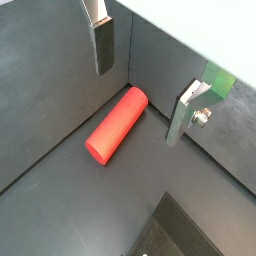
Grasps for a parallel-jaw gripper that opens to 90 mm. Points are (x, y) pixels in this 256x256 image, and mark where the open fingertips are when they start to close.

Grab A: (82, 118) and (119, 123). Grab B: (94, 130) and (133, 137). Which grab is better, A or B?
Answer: B

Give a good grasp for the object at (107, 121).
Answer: [[97, 122], [132, 144]]

